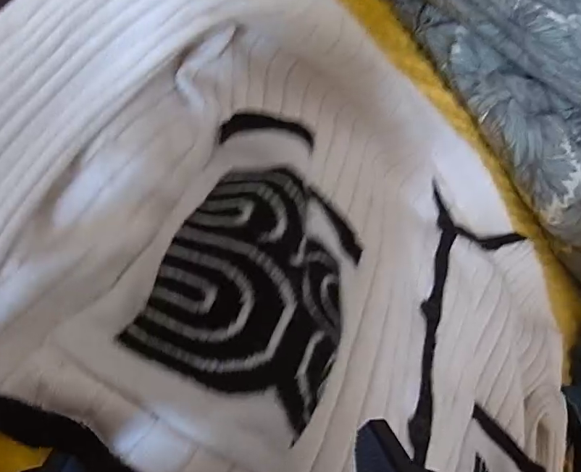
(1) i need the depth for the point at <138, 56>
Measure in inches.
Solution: Looks like 5.3 inches.
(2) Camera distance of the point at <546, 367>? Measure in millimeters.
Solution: About 327 millimeters.
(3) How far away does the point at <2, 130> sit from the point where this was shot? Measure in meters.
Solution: It's about 0.101 meters away.
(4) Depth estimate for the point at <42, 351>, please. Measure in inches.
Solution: Roughly 3.8 inches.
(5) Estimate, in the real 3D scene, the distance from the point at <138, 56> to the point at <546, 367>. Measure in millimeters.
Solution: It's about 372 millimeters.
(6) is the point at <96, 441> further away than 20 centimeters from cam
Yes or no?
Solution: No.
